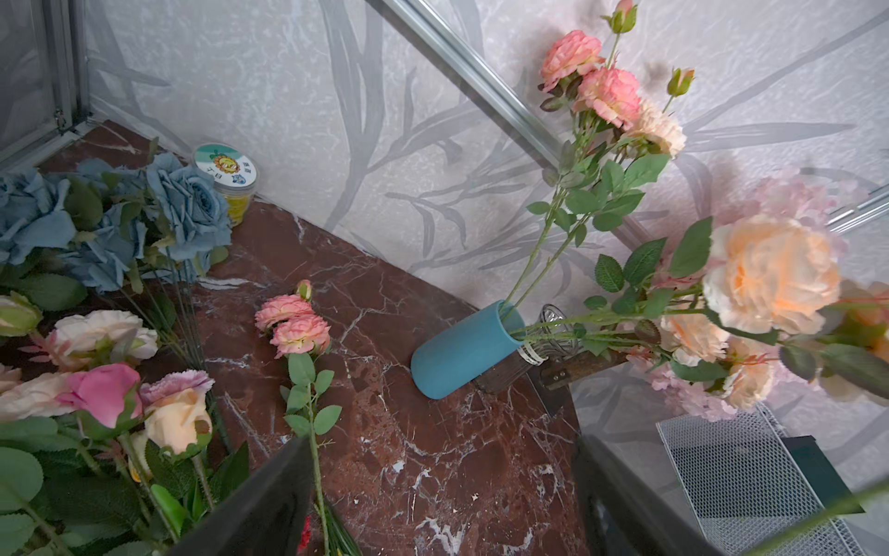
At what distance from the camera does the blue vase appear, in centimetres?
49.4 cm
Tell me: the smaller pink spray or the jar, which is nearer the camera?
The smaller pink spray
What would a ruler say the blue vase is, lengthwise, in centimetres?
21.9 cm
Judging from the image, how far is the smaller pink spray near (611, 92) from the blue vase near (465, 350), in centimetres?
37.1 cm
